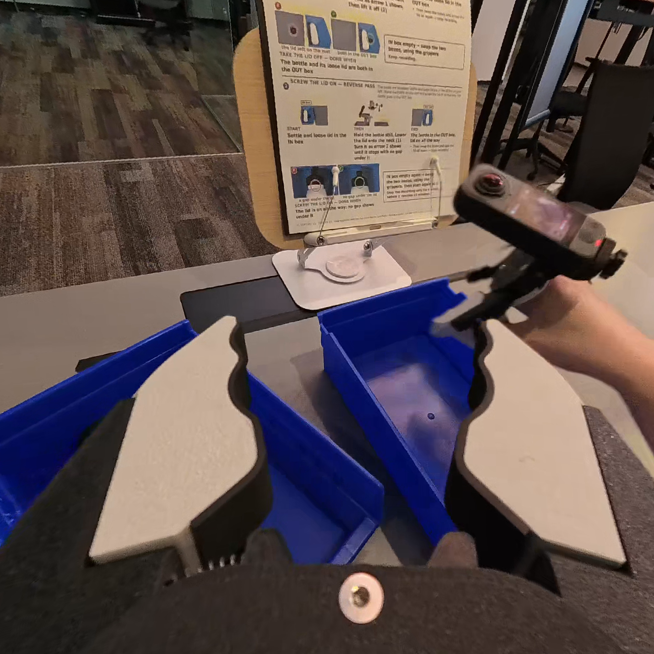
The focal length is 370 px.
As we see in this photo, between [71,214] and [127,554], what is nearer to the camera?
[127,554]

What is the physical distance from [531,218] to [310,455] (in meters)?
0.286

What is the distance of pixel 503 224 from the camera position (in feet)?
0.880

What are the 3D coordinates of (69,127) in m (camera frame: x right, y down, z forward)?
(-1.781, -1.402, 2.875)

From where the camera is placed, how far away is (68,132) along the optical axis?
2799 millimetres

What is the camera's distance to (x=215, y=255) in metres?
1.905

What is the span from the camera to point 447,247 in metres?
0.778

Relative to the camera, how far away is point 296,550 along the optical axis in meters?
0.360

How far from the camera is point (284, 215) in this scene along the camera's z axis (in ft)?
1.597

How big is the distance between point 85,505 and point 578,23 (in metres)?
1.357

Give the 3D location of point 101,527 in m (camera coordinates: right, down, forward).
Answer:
(-0.036, 0.033, 0.064)

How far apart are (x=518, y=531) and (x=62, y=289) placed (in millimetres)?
691

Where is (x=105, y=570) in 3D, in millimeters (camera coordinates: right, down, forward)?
(-33, 37, 58)

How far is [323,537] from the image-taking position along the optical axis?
1.213ft

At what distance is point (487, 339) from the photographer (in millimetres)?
109

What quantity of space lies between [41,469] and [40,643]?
0.420 metres

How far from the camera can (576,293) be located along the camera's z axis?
27.7 centimetres

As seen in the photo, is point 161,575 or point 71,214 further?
point 71,214

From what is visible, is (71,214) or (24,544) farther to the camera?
(71,214)

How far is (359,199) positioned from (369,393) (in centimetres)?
28.0

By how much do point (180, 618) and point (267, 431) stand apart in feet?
1.221
